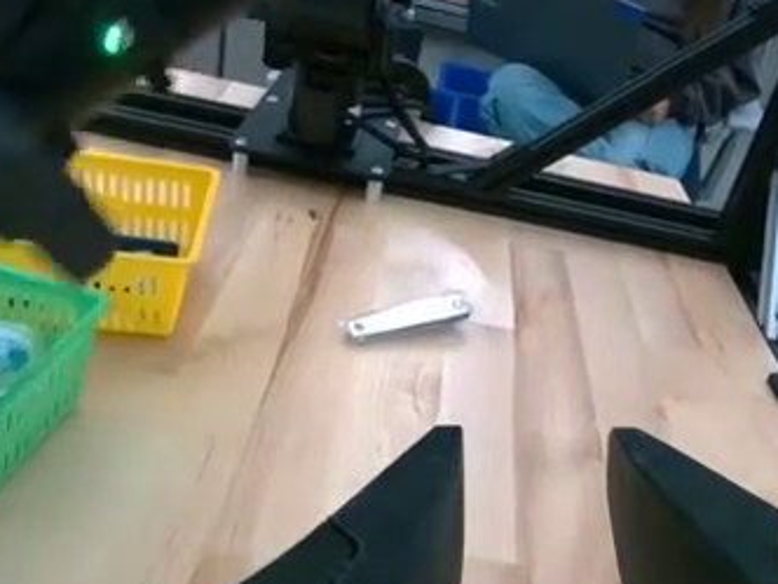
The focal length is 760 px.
If this image were displayed normally, would the part of the yellow tray at pixel (151, 233) show up on the left or right half?

left

To look directly at the yellow tray at pixel (151, 233), should a person facing the camera head-on turn right or left?

right

